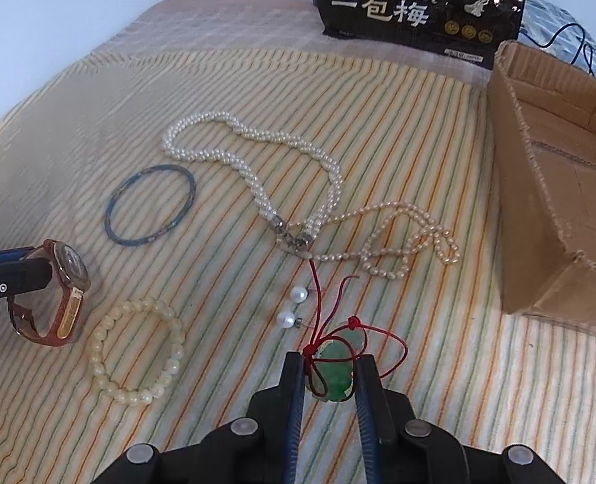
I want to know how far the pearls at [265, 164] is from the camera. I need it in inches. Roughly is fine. Close to 9 in.
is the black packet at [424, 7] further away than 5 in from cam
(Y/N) Y
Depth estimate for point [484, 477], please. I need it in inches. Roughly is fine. The depth is 2 in.
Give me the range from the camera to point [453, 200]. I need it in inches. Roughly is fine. Looks like 8 in.
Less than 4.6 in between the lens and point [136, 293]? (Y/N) N
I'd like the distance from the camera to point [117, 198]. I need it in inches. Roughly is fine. Roughly 9 in.
